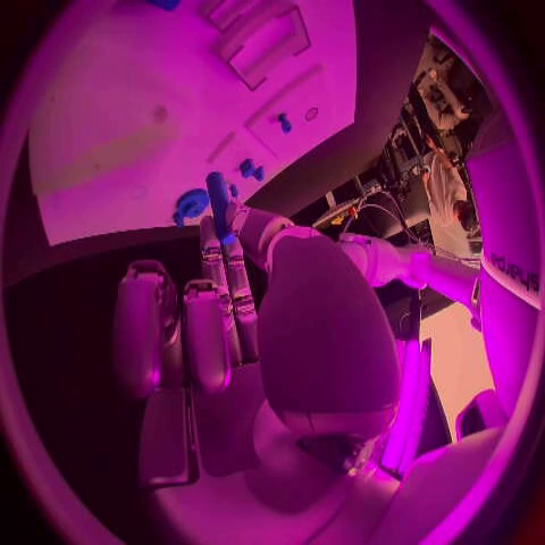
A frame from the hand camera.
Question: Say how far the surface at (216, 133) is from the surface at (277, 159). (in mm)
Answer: approx. 138 mm

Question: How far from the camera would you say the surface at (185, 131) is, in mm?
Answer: approx. 123 mm

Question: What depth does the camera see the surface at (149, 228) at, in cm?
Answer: approx. 24 cm

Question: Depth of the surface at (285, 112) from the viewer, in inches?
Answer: approx. 6 in

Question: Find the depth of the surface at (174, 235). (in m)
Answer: approx. 0.33 m

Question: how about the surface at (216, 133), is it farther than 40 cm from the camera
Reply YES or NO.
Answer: NO

